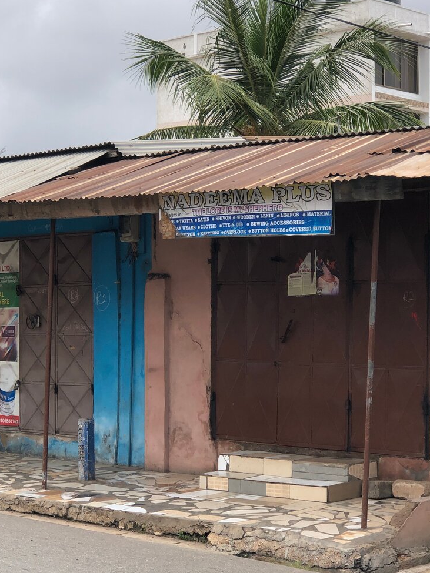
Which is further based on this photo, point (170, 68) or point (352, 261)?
point (170, 68)

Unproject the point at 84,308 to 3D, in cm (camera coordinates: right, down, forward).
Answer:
(-155, 27, 1077)

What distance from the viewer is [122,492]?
338 inches

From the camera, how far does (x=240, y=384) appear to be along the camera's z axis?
936 centimetres

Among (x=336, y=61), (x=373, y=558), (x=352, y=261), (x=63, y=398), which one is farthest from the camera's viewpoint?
(x=336, y=61)

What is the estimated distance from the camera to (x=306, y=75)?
16.9 meters

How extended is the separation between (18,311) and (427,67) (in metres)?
25.4

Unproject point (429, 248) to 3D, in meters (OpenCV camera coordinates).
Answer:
(1.93, -0.34, 8.15)

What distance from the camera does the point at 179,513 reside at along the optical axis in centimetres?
748

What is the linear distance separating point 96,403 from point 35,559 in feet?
14.6

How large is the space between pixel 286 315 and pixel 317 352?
1.68ft

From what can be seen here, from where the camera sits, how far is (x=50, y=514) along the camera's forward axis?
8076 millimetres

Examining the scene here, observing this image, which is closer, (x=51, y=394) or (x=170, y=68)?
(x=51, y=394)

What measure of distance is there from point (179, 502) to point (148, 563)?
5.87 ft

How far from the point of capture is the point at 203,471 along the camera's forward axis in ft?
31.5

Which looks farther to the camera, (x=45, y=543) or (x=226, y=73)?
(x=226, y=73)

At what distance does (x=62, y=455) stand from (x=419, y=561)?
18.1 feet

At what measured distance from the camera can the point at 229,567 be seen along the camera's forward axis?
6.24 m

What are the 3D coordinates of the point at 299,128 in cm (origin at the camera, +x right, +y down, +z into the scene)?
(156, -289, 1659)

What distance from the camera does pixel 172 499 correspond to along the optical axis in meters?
8.14

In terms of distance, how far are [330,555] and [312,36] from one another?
12450 mm

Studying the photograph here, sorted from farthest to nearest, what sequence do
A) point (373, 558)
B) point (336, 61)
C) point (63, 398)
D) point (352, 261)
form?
point (336, 61)
point (63, 398)
point (352, 261)
point (373, 558)

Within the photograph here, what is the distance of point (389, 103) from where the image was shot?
17271 millimetres
